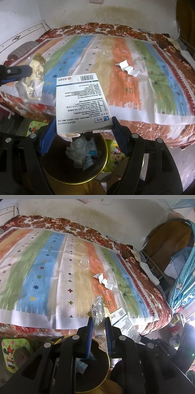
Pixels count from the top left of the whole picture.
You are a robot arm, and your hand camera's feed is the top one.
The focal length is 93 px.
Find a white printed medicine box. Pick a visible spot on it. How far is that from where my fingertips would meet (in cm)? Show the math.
Where the fingertips would meet: pixel (84, 120), depth ≈ 12.9 cm
White printed medicine box: pixel (81, 103), depth ≈ 12.1 cm
Forward = object depth - fingertip depth = 12.1 - 12.9 = -0.8 cm
Right of the fingertips ≈ -0.4 cm
Down from the fingertips ≈ -2.5 cm
Distance = √(forward² + right² + down²) = √((-0.8)² + (-0.4)² + (-2.5)²) = 2.7 cm
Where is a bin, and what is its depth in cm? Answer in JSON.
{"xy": [104, 159], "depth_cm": 23.1}
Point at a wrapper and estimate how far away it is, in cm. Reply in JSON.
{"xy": [32, 83], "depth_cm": 12.1}
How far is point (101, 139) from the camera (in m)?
0.277
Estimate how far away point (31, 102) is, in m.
0.123
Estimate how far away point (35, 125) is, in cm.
60.3
